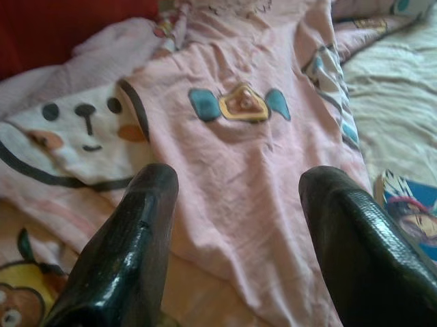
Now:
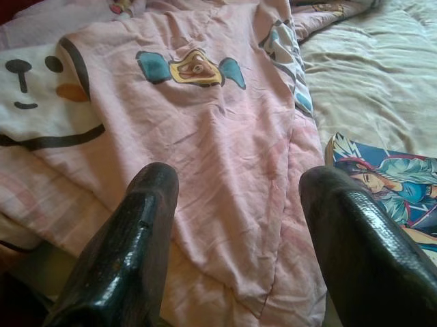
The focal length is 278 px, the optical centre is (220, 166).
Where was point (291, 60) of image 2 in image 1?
[337, 89]
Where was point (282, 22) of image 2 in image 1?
[326, 48]
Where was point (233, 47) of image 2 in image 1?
[277, 76]
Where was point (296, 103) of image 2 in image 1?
[343, 136]
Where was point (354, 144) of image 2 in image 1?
[405, 181]
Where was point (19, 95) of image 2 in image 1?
[86, 138]
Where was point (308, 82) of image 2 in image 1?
[352, 108]
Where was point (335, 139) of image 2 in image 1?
[385, 176]
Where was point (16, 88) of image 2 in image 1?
[83, 131]
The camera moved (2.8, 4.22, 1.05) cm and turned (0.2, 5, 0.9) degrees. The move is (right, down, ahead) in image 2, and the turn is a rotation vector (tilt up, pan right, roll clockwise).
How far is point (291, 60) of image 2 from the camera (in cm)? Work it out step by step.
Match in image 1: (337, 89)
Lens distortion: small
Corrected for the turn = (337, 89) rotated by (-0.2, -5, -0.9) degrees = (308, 91)
Shift in y = 91 - 60 = 31 px
Pixels from centre = 91 - 166 = -75 px
Depth = (focal length * move down - pixels from centre * move ahead) / shift = (278 * 4.22 - (-75) * 1.05) / 31 = (1173.16 - (-78.75)) / 31 = 1251.91 / 31 = 40.4 cm
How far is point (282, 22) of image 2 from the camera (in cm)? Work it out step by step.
Match in image 1: (326, 48)
Lens distortion: small
Corrected for the turn = (326, 48) rotated by (-0.2, -5, -0.9) degrees = (297, 51)
Shift in y = 51 - 22 = 29 px
Pixels from centre = 51 - 166 = -115 px
Depth = (focal length * move down - pixels from centre * move ahead) / shift = (278 * 4.22 - (-115) * 1.05) / 29 = (1173.16 - (-120.75)) / 29 = 1293.91 / 29 = 44.6 cm
